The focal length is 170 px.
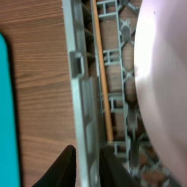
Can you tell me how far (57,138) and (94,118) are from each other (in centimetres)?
12.4

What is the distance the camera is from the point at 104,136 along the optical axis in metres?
0.256

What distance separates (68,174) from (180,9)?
0.234 m

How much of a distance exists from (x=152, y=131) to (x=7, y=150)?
0.283 metres

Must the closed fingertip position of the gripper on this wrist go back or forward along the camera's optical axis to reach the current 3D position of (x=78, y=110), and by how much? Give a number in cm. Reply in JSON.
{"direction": "forward", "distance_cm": 8.4}

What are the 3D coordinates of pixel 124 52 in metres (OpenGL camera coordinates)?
(0.045, 0.060, -0.250)

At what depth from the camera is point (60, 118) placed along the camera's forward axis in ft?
0.985

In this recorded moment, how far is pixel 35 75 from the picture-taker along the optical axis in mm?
302

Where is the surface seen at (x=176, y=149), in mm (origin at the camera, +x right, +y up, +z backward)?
(109, -74, -225)

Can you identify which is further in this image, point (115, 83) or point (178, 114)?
point (115, 83)

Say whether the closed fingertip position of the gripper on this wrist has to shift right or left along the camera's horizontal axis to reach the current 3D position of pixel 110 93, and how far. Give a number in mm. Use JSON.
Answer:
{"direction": "right", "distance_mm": 29}

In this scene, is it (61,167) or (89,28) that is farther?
(89,28)

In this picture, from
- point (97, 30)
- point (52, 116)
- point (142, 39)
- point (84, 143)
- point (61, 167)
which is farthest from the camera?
point (52, 116)

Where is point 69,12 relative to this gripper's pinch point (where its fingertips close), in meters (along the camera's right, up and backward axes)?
(-0.021, 0.118, -0.076)

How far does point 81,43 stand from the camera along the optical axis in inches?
7.33

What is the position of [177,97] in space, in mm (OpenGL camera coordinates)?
(110, -6, -227)

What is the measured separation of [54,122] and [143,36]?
0.204 meters

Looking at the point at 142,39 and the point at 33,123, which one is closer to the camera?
the point at 142,39

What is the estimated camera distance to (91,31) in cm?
25.0

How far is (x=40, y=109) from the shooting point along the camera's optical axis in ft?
1.009

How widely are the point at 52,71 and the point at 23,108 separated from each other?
9.5cm

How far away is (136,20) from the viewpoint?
241mm

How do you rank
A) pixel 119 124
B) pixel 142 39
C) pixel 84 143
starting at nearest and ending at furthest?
pixel 84 143 < pixel 142 39 < pixel 119 124

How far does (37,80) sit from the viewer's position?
0.990ft

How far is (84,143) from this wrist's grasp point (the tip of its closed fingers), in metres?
0.090

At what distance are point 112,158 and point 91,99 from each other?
0.131 m

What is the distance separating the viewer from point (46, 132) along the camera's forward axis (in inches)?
12.21
